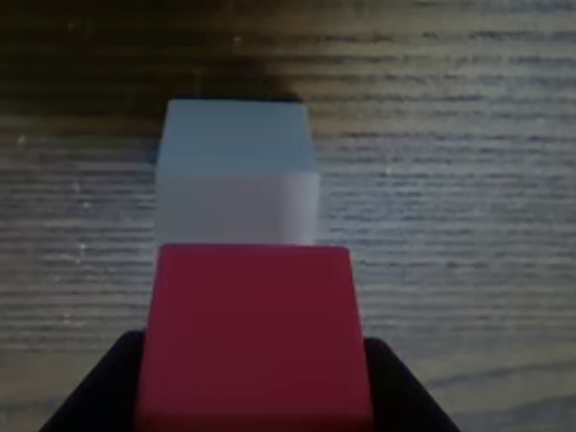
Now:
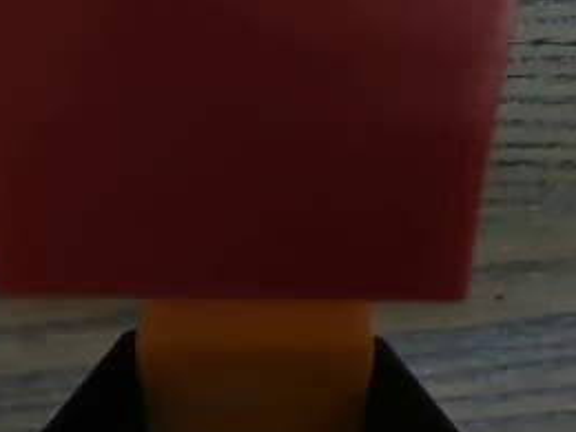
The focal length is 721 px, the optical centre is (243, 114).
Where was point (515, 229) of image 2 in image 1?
hidden
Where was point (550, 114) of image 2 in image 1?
[401, 300]
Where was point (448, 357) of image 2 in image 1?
out of view
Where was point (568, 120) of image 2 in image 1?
[411, 303]
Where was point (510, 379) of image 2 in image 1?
out of view
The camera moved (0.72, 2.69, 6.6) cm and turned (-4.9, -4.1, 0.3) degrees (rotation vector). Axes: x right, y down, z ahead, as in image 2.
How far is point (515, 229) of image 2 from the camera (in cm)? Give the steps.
Match in image 1: hidden, so can't triangulate
Depth by eye ≈ 10.0 cm
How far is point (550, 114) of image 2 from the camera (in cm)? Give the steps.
Match in image 1: (401, 300)
Lens distortion: small
Without the rotation = (401, 300) rotated by (4.9, 4.1, -0.3) degrees = (453, 237)
Shift in y = 237 − 114 = 123 px
Pixels from centre = 237 − 114 = 123 px
Depth = (focal length × move down − pixels from centre × move ahead) ÷ shift = (721 × 2.69 − 123 × 6.6) ÷ 123 = (1939.49 − 811.8) ÷ 123 = 1127.69 ÷ 123 = 9.2 cm
